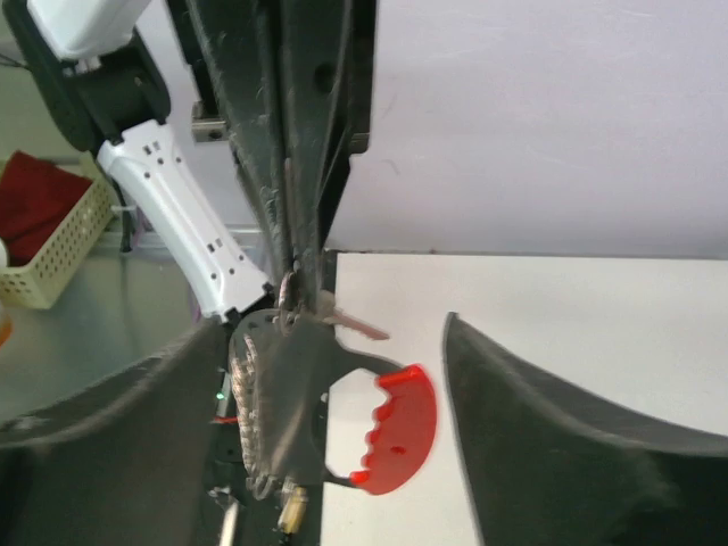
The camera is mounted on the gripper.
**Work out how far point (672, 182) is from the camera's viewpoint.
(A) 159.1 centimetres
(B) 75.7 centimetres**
B

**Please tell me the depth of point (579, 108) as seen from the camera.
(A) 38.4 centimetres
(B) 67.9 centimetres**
B

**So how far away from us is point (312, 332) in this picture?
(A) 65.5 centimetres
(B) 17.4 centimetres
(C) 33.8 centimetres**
B

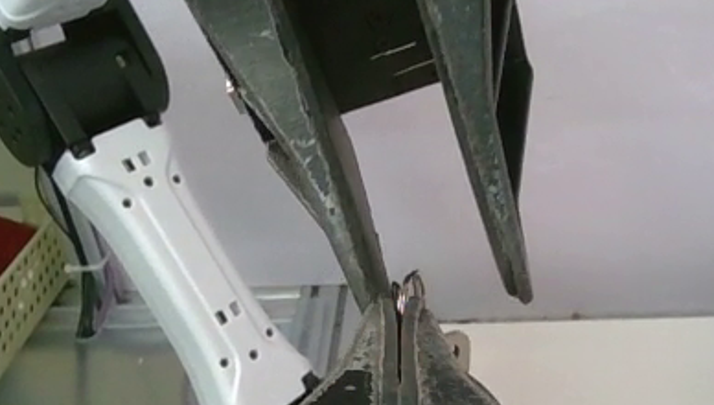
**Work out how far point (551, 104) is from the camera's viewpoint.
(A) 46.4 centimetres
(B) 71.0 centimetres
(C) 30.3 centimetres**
B

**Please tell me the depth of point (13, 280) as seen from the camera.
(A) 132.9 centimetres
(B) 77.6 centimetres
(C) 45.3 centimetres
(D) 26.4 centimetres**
B

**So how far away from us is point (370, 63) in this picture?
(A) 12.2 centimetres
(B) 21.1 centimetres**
B

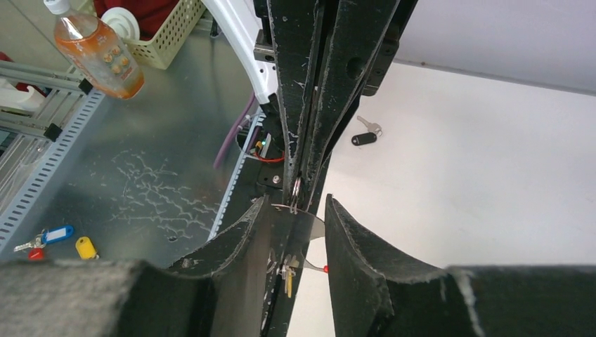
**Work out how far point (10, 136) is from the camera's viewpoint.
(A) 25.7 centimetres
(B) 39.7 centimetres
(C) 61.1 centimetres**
C

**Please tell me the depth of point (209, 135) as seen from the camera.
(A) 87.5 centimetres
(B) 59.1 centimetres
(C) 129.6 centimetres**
B

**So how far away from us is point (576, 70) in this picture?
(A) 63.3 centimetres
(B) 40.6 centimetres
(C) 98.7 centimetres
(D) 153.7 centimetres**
A

